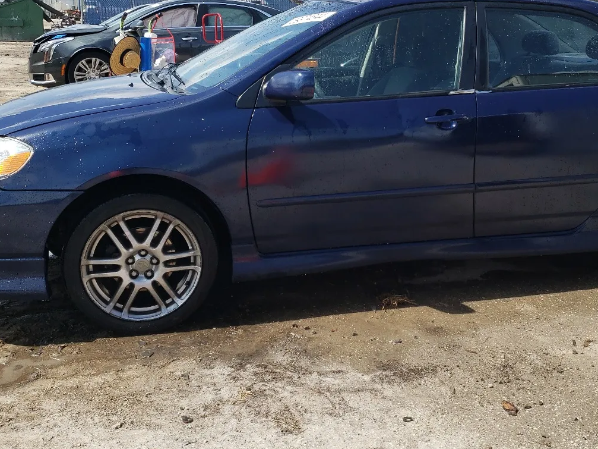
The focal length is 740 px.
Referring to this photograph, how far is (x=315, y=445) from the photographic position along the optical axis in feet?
9.11

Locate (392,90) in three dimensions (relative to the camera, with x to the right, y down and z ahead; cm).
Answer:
(48, -69, 375)

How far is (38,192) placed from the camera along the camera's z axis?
11.3 feet

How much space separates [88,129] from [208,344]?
1.16 metres

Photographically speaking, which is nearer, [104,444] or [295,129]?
[104,444]

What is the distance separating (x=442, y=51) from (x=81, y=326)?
2.33m

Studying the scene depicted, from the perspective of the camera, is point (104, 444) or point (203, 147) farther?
point (203, 147)

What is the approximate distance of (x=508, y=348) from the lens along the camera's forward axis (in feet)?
11.5

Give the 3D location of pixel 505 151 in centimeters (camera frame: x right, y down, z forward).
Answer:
(110, -38, 384)

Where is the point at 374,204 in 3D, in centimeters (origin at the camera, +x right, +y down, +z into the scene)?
(39, -10, 376)

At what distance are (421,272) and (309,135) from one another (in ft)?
4.43

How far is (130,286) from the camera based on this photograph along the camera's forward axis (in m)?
3.67

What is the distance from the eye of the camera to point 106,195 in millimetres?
3566

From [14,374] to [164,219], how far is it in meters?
0.92

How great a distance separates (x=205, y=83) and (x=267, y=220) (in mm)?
804

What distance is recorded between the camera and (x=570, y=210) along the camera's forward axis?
405 cm

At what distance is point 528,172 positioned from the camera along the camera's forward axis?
3895 millimetres

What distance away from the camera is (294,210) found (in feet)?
12.1

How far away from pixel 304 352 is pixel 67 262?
3.86 ft

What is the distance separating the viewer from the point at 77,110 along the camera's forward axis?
3.69 meters
